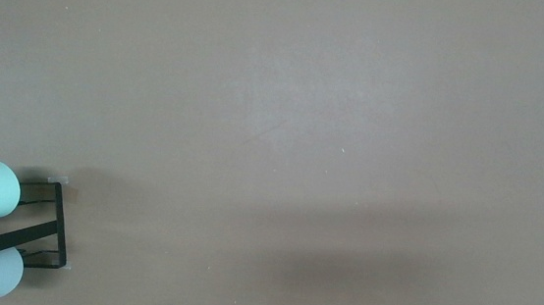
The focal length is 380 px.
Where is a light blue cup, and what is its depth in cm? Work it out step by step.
Location: (10, 185)
Edge pixels: (10, 169), (10, 212)
Span in pixels = 212 - 169 = 43 px
True span: about 5.6 cm
Depth = focal length * true span / span in pixels = 380 * 5.6 / 43 = 49.5 cm
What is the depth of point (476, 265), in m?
0.564
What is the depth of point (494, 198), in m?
0.553
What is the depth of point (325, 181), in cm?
56.0
